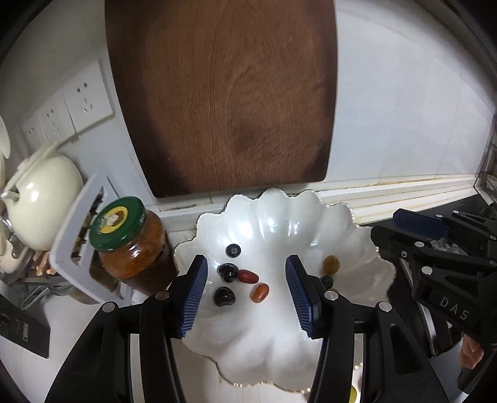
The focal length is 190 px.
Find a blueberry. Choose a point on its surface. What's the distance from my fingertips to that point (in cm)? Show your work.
Where the fingertips would meet: at (245, 260), depth ≈ 13.1 cm
Blueberry: at (223, 295), depth ≈ 23.0 cm
Ahead = object depth - fingertip depth = 23.0 - 13.1 = 9.9 cm
Right of the fingertips ≈ -2.9 cm
Down from the fingertips ≈ 7.6 cm
Distance = √(ahead² + right² + down²) = √(9.9² + (-2.9)² + 7.6²) = 12.8 cm
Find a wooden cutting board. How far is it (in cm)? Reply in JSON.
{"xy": [226, 88], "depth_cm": 17.9}
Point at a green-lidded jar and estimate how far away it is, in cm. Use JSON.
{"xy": [126, 234], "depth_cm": 16.9}
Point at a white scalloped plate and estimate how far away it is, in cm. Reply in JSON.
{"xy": [256, 343], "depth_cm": 19.4}
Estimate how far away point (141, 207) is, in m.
0.194
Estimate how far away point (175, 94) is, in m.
0.176
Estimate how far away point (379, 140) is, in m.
0.261
